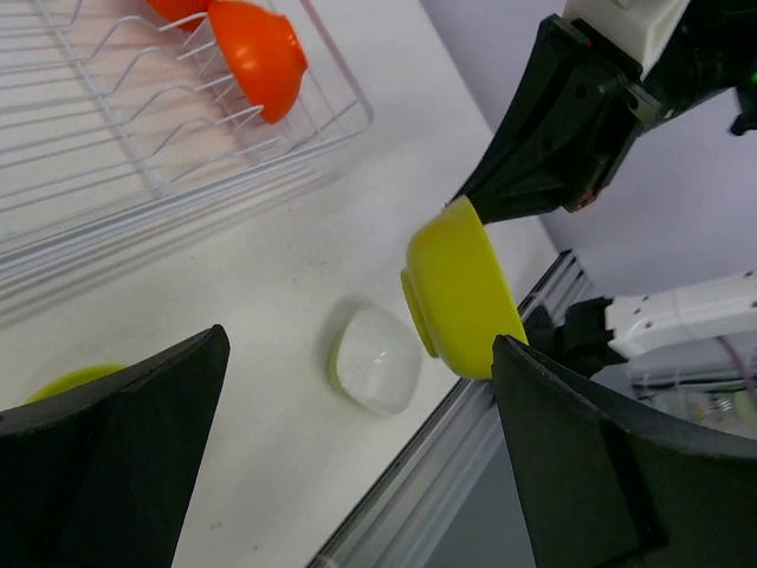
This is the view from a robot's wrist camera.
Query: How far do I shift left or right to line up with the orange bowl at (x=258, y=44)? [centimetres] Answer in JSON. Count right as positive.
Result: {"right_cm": -9.8}
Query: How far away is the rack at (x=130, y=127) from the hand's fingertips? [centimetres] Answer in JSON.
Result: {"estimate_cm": 37.5}
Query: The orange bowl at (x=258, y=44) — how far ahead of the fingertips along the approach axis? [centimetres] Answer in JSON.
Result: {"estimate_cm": 32.2}
